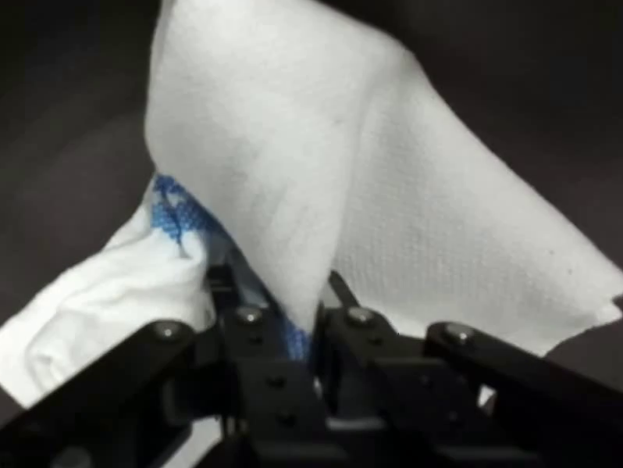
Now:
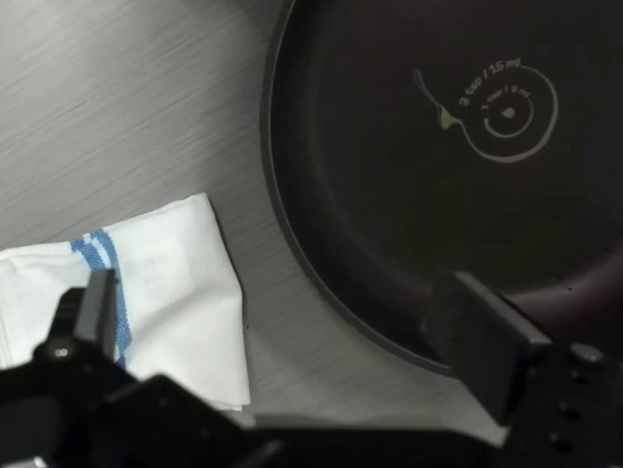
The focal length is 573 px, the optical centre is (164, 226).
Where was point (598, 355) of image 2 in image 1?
on the gripper
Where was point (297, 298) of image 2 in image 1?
out of view
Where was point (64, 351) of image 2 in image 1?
on the gripper
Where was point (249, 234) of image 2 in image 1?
out of view
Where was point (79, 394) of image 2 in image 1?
on the gripper
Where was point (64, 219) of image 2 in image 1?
out of view
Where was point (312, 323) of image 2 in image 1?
out of view
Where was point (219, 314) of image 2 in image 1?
out of view
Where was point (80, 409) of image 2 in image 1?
on the gripper
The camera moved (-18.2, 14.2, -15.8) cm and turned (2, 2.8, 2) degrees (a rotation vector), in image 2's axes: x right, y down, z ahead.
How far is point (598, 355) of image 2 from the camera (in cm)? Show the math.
Same point in image 1: it moves with the camera, so can't triangulate
Depth ≈ 11.9 cm
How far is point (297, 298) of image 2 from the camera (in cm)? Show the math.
Same point in image 1: out of view, so can't triangulate
Depth ≈ 38.5 cm
